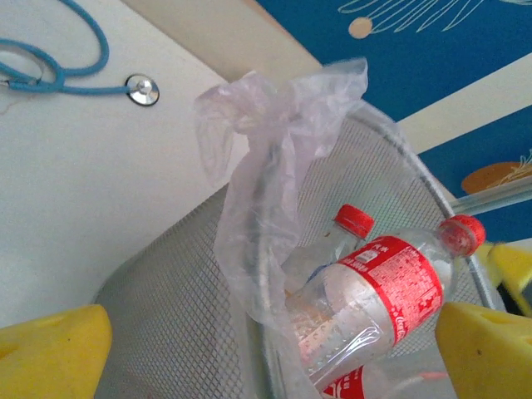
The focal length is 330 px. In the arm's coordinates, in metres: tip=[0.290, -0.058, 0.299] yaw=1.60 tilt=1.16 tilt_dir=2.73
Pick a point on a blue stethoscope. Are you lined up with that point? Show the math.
Blue stethoscope: at (144, 90)
Spot straight below the gripper: (37, 365)
Error right in the picture ~ 0.021 m
Error up in the picture ~ 0.332 m
Picture right, in the arm's axes = (cos(yaw), sin(yaw)) = (cos(1.60), sin(1.60)) = (-0.029, 1.000)
Picture up, in the arm's axes = (-sin(yaw), cos(yaw)) = (-1.000, -0.029)
Move = error right * picture right + error up * picture up = 0.021 * (-0.029, 1.000) + 0.332 * (-1.000, -0.029) = (-0.333, 0.011) m
Goal = tip + move = (0.290, -0.058) + (-0.333, 0.011) = (-0.043, -0.047) m
Length of the move = sqrt((-0.333)**2 + 0.011**2) = 0.333 m
Lined up (within 0.02 m)? 0.333 >= 0.02, so no
